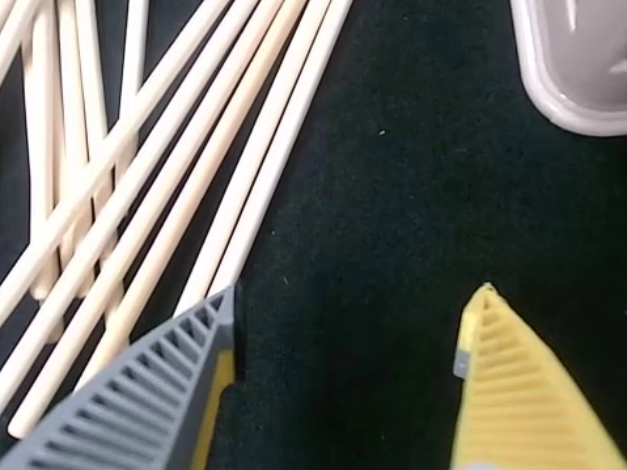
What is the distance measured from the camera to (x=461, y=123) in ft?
0.537

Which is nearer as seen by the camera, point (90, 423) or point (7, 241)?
point (90, 423)

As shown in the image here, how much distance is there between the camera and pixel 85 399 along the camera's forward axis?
3.64 inches

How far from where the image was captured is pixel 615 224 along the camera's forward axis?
0.513 feet

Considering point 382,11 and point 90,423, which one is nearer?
point 90,423

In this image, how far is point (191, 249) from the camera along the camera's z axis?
0.160m

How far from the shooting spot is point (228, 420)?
0.150 metres

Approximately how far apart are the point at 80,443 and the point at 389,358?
85 millimetres

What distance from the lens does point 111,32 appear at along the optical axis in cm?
17.3

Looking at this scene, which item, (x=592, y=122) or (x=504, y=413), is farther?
(x=592, y=122)

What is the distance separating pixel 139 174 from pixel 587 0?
11.6 cm

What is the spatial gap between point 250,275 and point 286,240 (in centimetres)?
1.3

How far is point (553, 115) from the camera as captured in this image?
16.2 cm

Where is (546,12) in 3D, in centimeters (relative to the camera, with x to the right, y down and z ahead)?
(6.1, -5.8, 15.9)

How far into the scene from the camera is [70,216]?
0.154 meters

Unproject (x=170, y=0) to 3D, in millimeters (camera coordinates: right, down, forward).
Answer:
(-43, -71, 175)

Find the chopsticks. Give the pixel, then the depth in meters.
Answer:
(102, 128), 0.164 meters

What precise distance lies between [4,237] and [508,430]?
0.449ft
